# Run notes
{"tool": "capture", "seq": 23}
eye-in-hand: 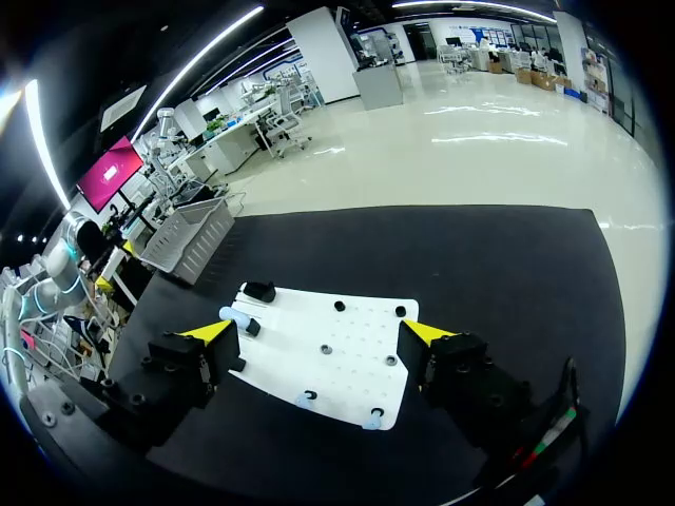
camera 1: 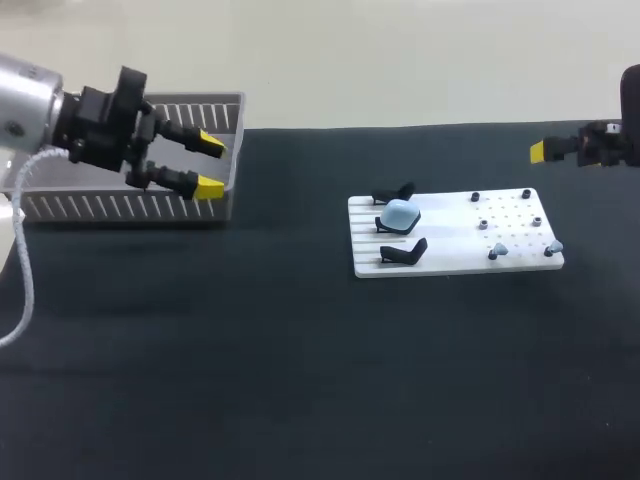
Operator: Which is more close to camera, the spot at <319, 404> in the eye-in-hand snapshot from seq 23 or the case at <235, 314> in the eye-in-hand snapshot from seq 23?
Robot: the spot at <319, 404> in the eye-in-hand snapshot from seq 23
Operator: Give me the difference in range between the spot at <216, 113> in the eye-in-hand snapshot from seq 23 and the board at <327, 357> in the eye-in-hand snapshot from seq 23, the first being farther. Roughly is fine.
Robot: 4.6 metres
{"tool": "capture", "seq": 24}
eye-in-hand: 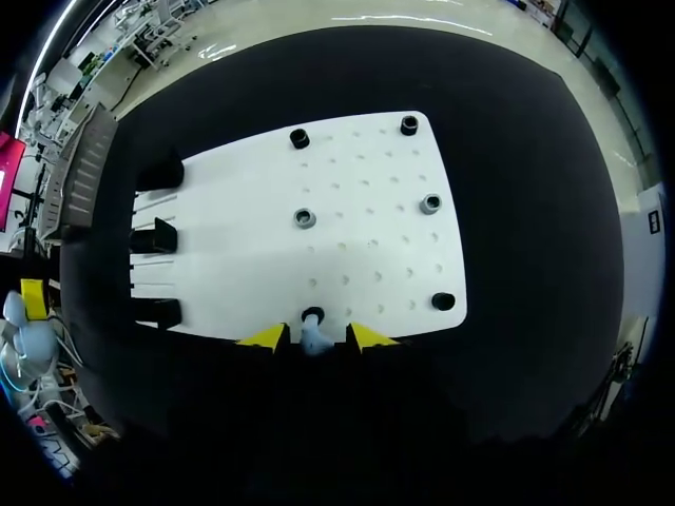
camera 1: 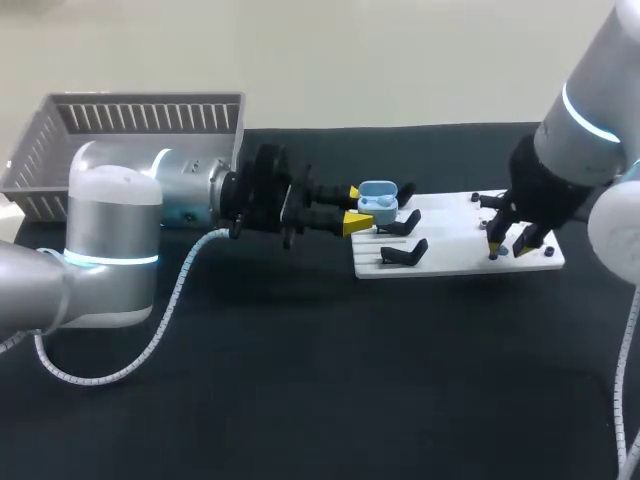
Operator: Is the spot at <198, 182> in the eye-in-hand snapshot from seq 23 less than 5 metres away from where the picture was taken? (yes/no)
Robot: yes
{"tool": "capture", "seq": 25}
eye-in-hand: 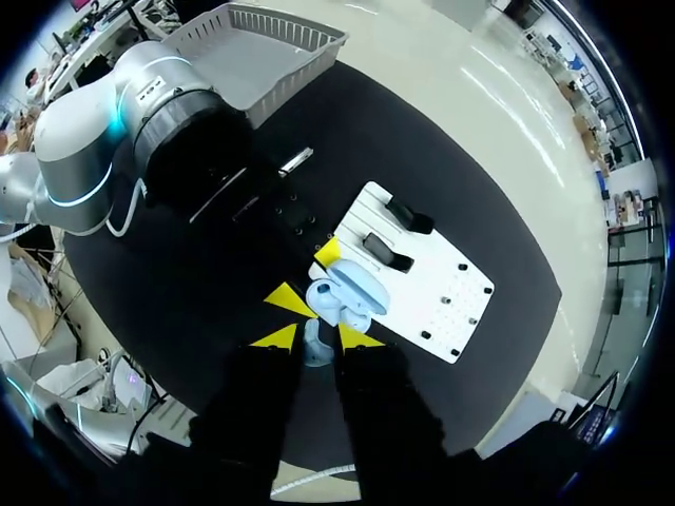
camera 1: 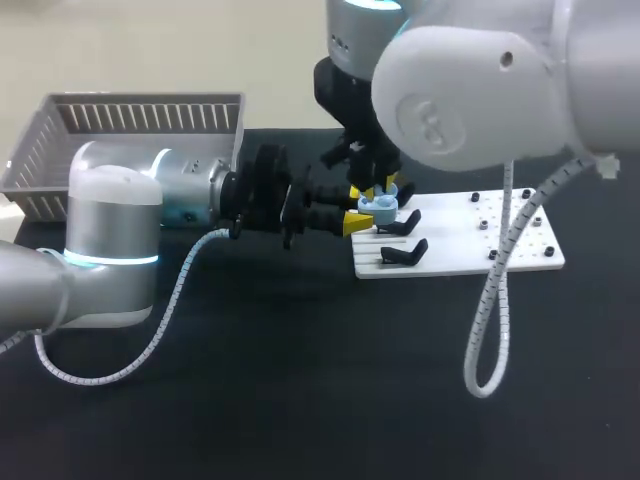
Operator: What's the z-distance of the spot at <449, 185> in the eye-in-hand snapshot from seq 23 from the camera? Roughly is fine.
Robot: 1.4 metres
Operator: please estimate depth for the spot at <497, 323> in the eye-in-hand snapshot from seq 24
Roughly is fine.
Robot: 0.1 metres
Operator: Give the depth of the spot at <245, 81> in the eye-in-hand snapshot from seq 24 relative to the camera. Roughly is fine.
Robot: 0.2 metres
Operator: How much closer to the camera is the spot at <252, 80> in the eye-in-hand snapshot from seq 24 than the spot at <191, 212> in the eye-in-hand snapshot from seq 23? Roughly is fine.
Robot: 0.5 metres
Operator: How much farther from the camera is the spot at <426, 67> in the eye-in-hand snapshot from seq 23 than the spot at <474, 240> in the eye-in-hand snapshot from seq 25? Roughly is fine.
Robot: 3.7 metres
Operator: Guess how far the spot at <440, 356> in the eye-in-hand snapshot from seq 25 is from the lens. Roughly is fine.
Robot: 0.3 metres
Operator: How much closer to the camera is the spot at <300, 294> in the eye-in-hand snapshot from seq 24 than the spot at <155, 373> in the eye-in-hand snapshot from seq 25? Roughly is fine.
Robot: 0.1 metres
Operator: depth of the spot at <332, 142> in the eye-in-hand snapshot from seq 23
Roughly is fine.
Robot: 2.8 metres
